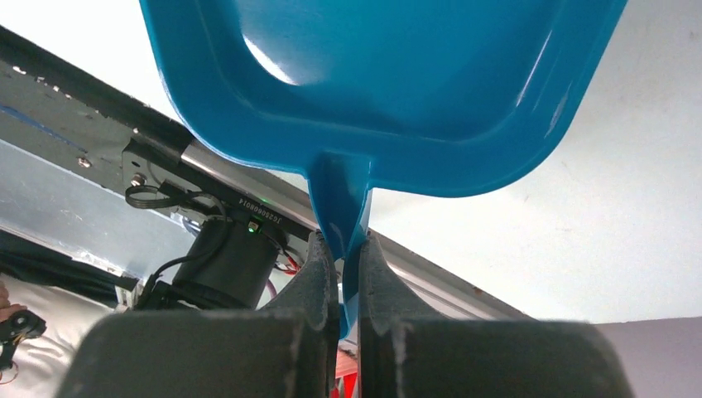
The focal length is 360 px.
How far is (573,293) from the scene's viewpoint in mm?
252

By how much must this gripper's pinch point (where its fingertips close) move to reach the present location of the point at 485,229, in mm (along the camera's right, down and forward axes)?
(81, 1, 66)

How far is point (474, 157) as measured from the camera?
0.375 ft

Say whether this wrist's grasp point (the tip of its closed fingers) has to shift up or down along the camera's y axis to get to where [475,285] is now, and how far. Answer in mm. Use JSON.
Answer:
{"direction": "down", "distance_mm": 52}

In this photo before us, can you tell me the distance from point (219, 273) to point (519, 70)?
21.5cm

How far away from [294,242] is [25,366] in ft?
3.42

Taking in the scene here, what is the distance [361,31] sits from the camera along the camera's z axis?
0.359ft

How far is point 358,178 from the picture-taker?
4.51 inches

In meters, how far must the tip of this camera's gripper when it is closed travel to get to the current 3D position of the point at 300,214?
0.12

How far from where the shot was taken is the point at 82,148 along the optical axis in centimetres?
26.2

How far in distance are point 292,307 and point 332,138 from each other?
63mm

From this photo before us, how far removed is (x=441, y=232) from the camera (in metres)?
0.23

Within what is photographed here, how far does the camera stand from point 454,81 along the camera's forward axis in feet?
0.37

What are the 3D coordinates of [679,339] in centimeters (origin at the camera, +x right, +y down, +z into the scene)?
(23.6, 10.2, 25.7)

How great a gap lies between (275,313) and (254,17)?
10.7cm

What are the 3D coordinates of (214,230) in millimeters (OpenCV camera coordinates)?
(-102, 23, 260)

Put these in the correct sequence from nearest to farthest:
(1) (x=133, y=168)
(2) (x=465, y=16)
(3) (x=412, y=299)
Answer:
(3) (x=412, y=299) < (2) (x=465, y=16) < (1) (x=133, y=168)

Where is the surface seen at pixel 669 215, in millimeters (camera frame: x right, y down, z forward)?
(148, 8, 166)

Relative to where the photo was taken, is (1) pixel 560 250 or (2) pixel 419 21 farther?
(1) pixel 560 250

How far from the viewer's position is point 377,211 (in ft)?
0.77

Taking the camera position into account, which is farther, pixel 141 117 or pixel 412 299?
pixel 141 117

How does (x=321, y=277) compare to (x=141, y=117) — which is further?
(x=141, y=117)

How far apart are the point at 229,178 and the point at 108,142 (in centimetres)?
9.0

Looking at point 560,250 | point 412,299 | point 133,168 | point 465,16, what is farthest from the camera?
point 133,168

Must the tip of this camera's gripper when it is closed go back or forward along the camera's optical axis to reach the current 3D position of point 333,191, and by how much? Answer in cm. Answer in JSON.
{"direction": "back", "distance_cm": 3.2}

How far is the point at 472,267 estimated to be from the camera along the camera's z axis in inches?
10.26
